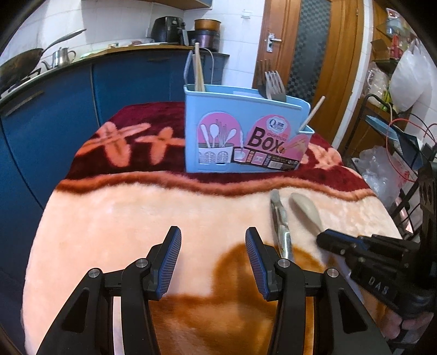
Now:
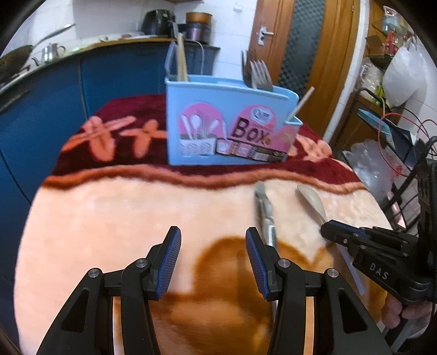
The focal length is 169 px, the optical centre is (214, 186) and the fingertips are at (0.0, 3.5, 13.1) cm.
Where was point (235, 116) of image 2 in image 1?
[251, 126]
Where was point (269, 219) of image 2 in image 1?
[284, 226]
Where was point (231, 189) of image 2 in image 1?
[248, 197]
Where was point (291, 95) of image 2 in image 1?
[303, 104]
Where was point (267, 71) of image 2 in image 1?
[281, 81]
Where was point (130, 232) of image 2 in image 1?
[150, 237]
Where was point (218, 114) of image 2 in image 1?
[235, 123]
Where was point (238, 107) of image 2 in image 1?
[254, 117]
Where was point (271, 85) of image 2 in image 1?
[284, 95]
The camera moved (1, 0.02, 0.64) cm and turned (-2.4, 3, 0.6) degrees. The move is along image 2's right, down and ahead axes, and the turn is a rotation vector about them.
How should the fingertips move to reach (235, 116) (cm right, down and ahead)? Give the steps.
Same point in image 1: (251, 126)
Lens distortion: small
Corrected for the turn = (251, 126) rotated by (2.4, -3, -0.6) degrees = (242, 118)
Parallax in x = 242 - 235 = 7 px, too small to triangulate
Estimated depth: about 18.0 cm
Right of the camera: about 2.3 cm
Down from the camera: about -8.0 cm
From the fingertips = (right, down, depth) - fingertips = (2.3, -8.0, 18.0) - (0.0, 3.5, 13.1) = (2.3, -11.5, 4.9) cm
Between the fingers? no
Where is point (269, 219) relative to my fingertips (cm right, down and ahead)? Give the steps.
Same point in image 1: (284, 226)
Lens distortion: small
Corrected for the turn = (284, 226) rotated by (2.4, -3, -0.6) degrees = (274, 217)
Parallax in x = 274 - 269 = 5 px, too small to triangulate
Estimated depth: about 16.4 cm
Right of the camera: about 5.6 cm
Down from the camera: about 3.4 cm
From the fingertips = (right, down, depth) - fingertips = (5.6, 3.4, 16.4) - (0.0, 3.5, 13.1) = (5.6, -0.1, 3.3) cm
Between the fingers? no
